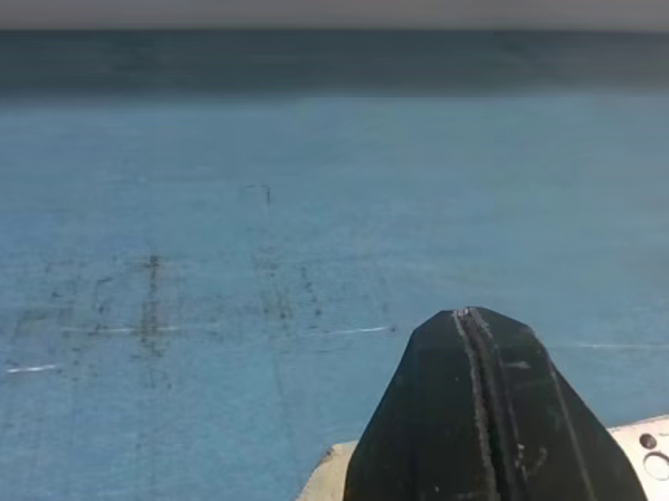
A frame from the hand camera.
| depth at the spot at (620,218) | 26.0 cm |
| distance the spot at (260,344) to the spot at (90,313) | 5.8 cm |
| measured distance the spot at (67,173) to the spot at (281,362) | 15.5 cm |
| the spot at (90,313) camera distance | 20.6 cm |
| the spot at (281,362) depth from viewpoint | 18.8 cm |
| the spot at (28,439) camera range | 16.4 cm |
